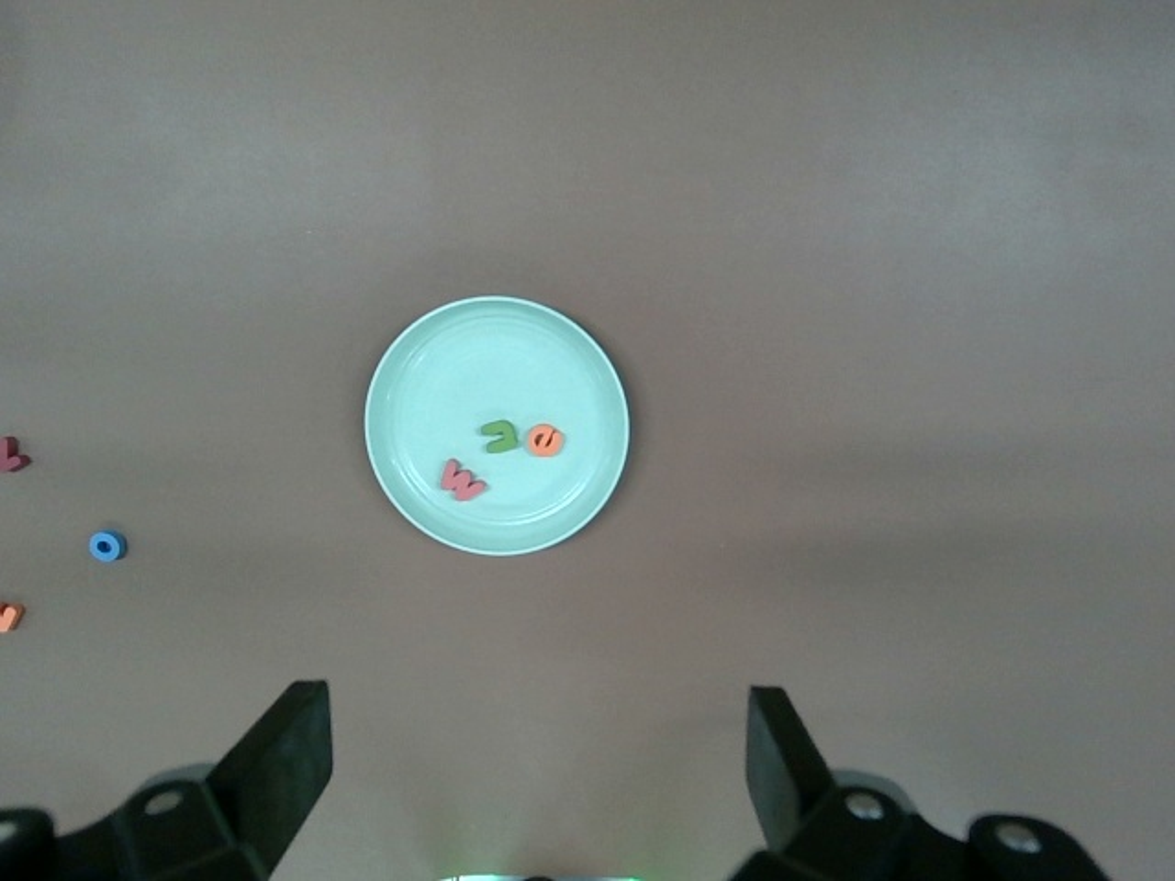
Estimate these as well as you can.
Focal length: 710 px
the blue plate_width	198 millimetres
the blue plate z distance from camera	540 millimetres
